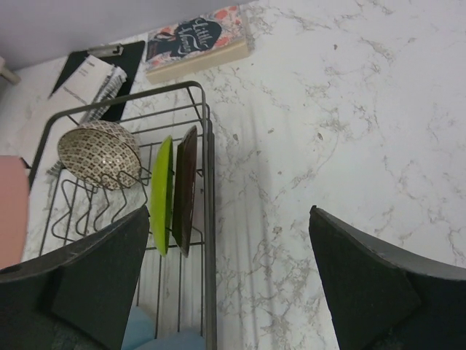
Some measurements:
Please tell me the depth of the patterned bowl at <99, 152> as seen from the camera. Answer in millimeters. 449 millimeters
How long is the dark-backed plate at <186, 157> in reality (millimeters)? 133 millimeters
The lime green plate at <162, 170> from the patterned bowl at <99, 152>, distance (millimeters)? 207 millimeters
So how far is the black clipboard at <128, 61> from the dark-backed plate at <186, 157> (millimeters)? 415 millimeters
